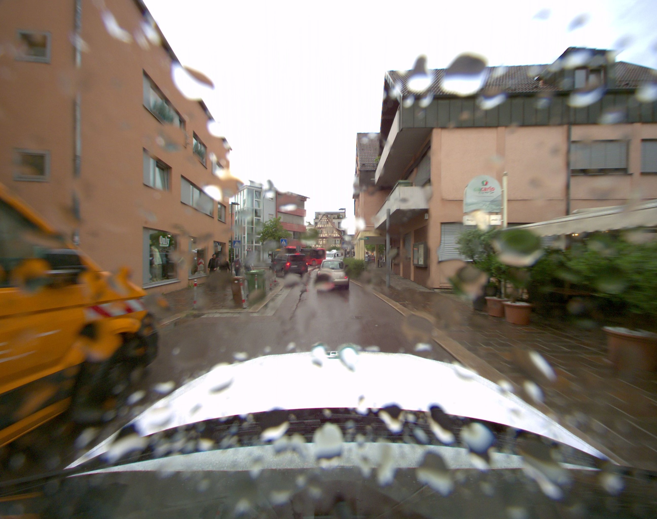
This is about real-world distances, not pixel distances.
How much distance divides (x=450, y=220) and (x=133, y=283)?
11266 millimetres

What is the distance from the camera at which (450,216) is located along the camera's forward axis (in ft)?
35.8

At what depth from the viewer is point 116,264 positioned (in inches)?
93.9

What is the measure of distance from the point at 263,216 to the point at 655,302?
4119cm

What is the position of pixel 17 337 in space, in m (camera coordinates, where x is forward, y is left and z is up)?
(1.71, 2.19, -0.55)

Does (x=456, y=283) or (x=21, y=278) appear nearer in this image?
(x=21, y=278)

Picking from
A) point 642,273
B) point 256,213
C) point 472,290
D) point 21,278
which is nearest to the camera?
point 21,278

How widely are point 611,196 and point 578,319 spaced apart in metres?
8.55

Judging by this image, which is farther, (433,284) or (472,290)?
(433,284)

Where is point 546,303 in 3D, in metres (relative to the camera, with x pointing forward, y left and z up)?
(5.86, -5.08, -1.06)

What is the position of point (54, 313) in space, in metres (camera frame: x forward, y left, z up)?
(1.95, 2.21, -0.44)

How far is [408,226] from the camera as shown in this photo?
49.9 feet

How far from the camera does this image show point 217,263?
15.2m

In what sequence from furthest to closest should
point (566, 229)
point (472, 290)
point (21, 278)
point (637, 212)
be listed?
point (472, 290) > point (566, 229) > point (637, 212) > point (21, 278)

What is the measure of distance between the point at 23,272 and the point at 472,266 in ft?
25.8

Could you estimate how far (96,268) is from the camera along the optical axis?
238 centimetres

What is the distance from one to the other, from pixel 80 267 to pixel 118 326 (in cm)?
67

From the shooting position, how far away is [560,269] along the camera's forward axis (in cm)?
412

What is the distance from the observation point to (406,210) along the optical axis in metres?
11.8

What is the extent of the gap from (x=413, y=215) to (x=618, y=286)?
10.5 metres

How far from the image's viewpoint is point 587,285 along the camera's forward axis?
3.61 metres

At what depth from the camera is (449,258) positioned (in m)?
11.1

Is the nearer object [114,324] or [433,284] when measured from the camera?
[114,324]
